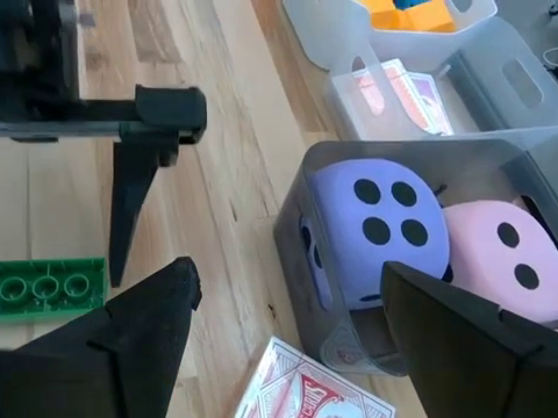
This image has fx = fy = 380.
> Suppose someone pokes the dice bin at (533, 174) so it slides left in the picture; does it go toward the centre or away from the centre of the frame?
Toward the centre
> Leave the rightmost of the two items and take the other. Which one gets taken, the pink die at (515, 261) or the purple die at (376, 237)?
The purple die
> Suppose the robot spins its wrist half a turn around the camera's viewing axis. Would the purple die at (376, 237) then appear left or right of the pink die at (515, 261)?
Right
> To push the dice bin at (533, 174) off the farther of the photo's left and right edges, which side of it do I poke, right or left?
Right
